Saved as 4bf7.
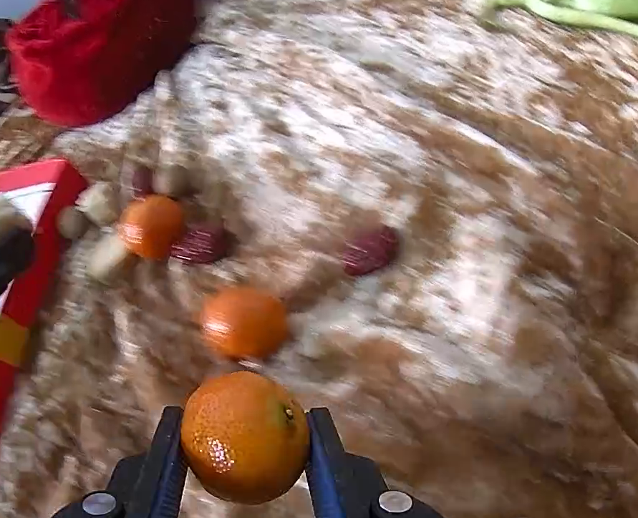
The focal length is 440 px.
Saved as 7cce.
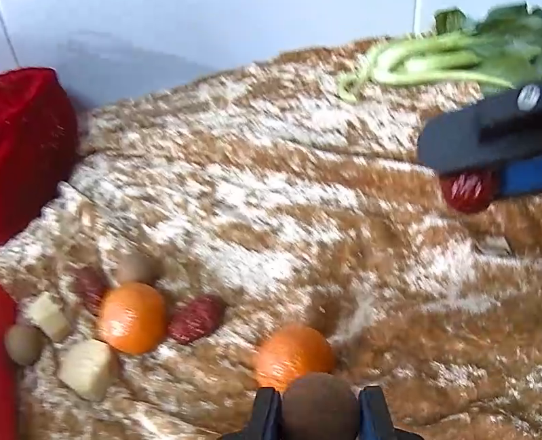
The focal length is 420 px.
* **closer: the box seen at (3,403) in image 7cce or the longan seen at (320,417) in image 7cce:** longan
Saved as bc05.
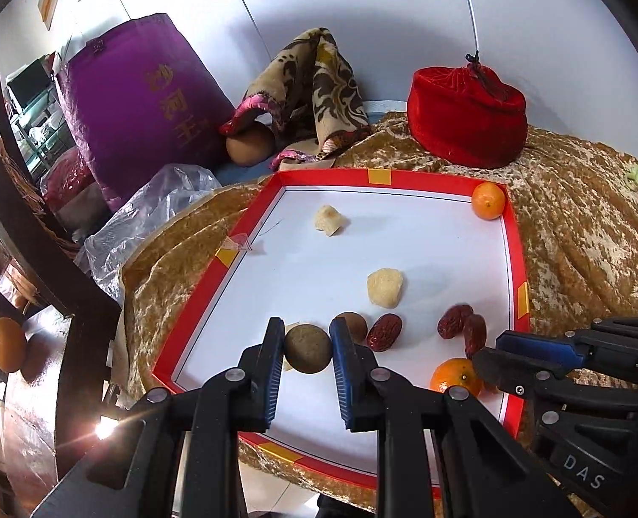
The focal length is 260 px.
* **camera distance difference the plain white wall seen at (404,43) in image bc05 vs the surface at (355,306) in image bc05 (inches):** 3.6
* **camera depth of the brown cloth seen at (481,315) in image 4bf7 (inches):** 6.1
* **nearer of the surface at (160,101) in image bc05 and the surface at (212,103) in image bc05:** surface at (160,101) in image bc05
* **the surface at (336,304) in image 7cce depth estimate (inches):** 8.6
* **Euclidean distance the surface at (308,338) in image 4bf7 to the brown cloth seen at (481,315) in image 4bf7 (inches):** 2.8
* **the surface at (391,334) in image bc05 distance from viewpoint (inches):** 6.4
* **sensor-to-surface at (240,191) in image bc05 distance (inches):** 11.5
